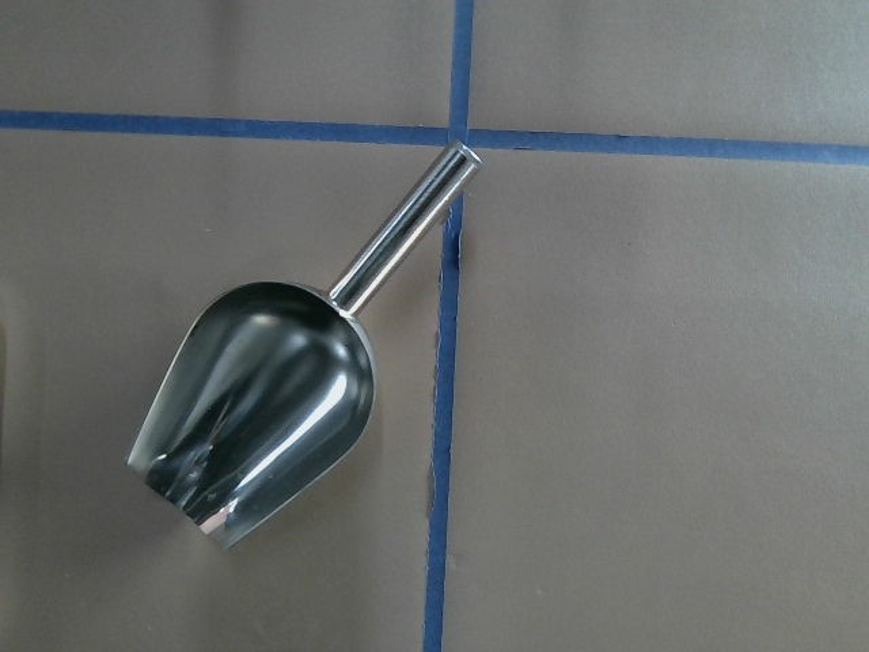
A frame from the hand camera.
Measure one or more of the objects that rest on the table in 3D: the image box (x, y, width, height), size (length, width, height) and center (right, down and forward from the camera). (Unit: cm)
- metal scoop: [128, 143, 353, 404], [22.6, 9.5, 5.8], [-6.1, 0.6, 31.9] cm

